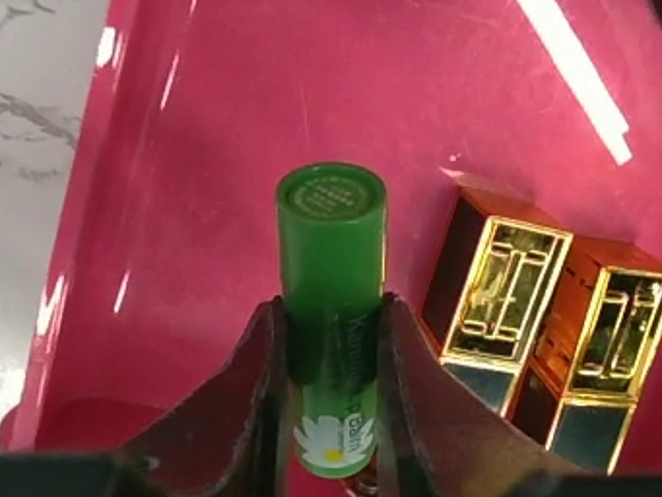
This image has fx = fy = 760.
How far back from the lens is the surface at <519, 94>?
(A) 100 millimetres
(B) 661 millimetres
(C) 353 millimetres
(D) 188 millimetres
-> (D) 188 millimetres
Depth reading at the green tube at <332, 280>?
(A) 123 millimetres
(B) 237 millimetres
-> (A) 123 millimetres
how far away is the surface at <556, 53> from the camera in this shot
(A) 367 millimetres
(B) 185 millimetres
-> (B) 185 millimetres
Figure out whether the surface at <362, 51> or the surface at <94, 14> is nearer the camera.
(A) the surface at <362, 51>
(B) the surface at <94, 14>
-> (A) the surface at <362, 51>
How far is it from the green tube at <332, 280> over to the surface at <519, 94>?
(A) 44 millimetres
(B) 10 millimetres
(C) 21 millimetres
(D) 91 millimetres
-> (D) 91 millimetres
